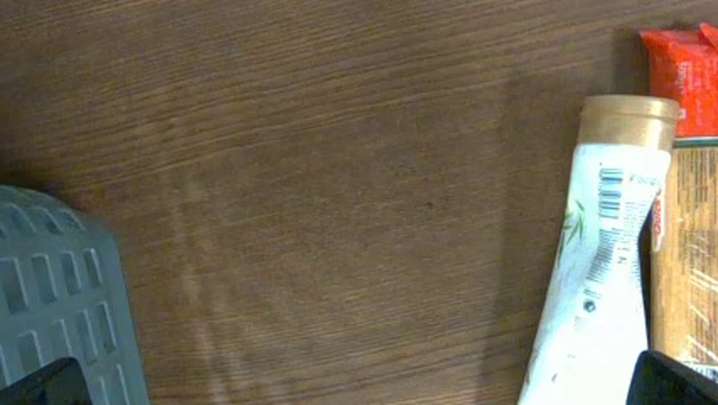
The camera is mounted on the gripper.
What is the distance between the camera and pixel 435,313? Use cm.
34.1
What's the distance between pixel 307,178 and pixel 435,313? Use cm.
11.7
which one closer to camera, pixel 700,36 or pixel 90,76?
pixel 700,36
If you measured straight from pixel 41,49 to pixel 245,284 with a ruler, what would you get? Use cm.
21.4
What's the 3D distance pixel 700,36 to pixel 90,76? Use cm.
38.2
i need the depth for pixel 245,284
Use cm.
35.6
Estimate the camera's range to pixel 41,49. Use cm.
37.2
Is pixel 707,340 in excess of 10 centimetres from the lens?
Yep
